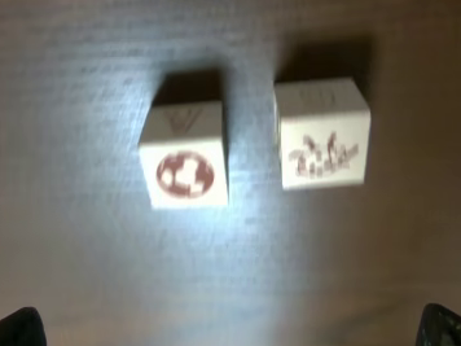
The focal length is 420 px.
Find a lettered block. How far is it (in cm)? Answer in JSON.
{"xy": [181, 138], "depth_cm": 15.0}
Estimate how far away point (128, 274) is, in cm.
23.5
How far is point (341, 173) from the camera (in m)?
0.154
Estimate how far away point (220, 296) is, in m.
0.246
